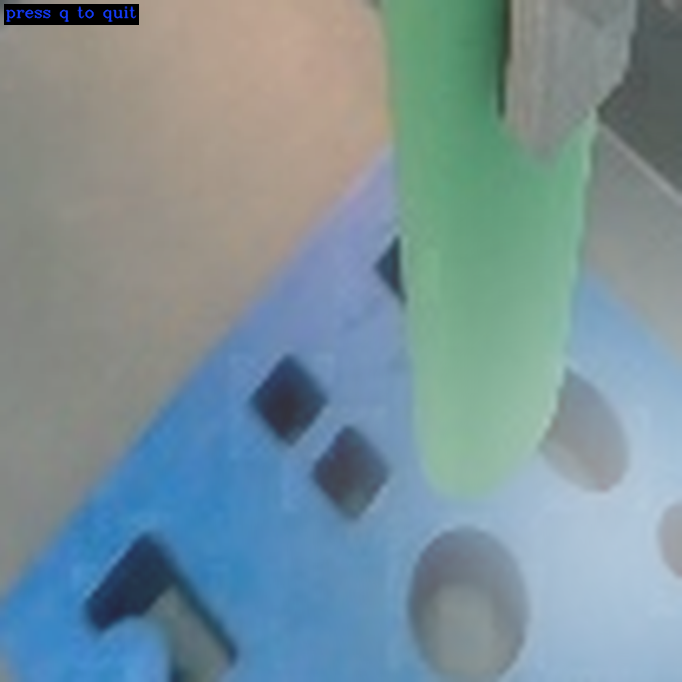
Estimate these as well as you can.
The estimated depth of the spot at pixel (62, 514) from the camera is forty-four centimetres.
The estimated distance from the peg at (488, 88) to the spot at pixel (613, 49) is two centimetres.
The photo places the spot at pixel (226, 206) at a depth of forty-nine centimetres.
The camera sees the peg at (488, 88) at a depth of fourteen centimetres.
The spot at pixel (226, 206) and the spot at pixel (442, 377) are thirty centimetres apart.
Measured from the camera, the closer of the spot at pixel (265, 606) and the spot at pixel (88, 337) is the spot at pixel (265, 606).
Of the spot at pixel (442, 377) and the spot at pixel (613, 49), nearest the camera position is the spot at pixel (613, 49).
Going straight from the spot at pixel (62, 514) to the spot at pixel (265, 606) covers eleven centimetres.
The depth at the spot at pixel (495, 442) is twenty-two centimetres.
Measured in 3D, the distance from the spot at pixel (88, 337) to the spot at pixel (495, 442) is twenty-eight centimetres.
